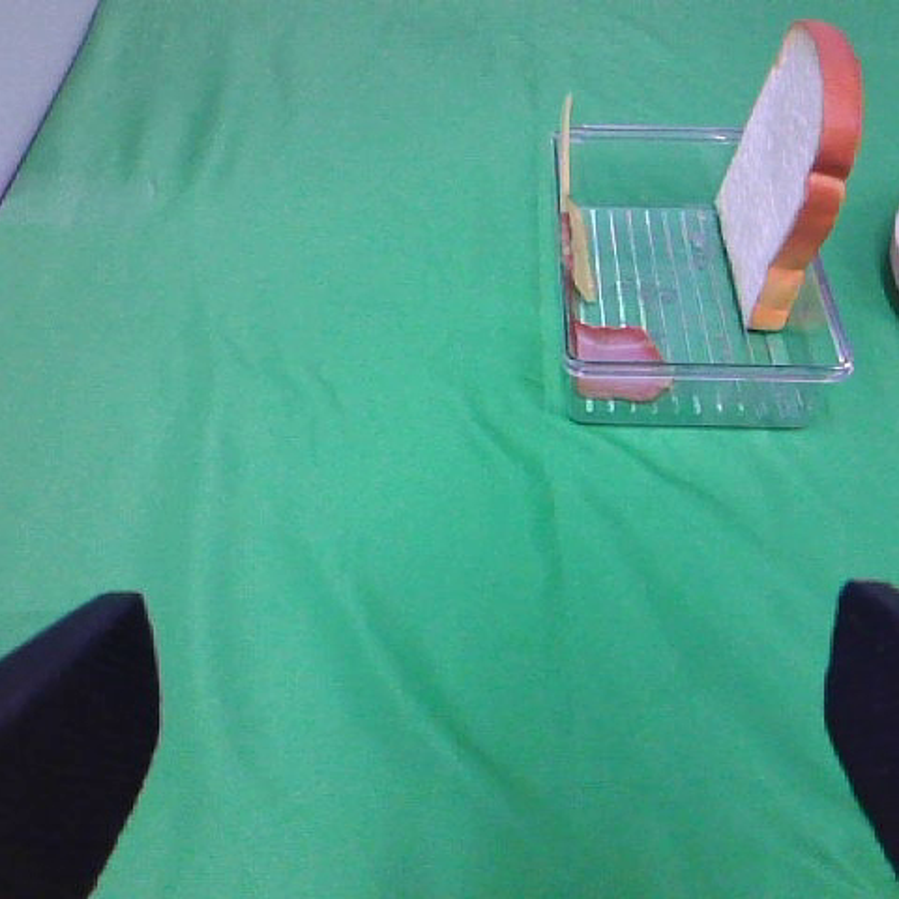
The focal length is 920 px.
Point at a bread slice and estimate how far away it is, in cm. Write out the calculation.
Pixel: (780, 197)
Edge pixels: (738, 300), (845, 36)
Apparent size = sqrt((845 - 738)^2 + (300 - 36)^2) = 285 px
Actual size: about 14.0 cm
Depth = focal length * actual size / apparent size = 920 * 14.0 / 285 = 45.2 cm
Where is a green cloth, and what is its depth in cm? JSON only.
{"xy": [491, 647], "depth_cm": 38.5}
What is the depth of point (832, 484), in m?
0.444
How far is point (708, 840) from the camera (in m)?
0.340
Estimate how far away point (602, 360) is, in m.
0.445
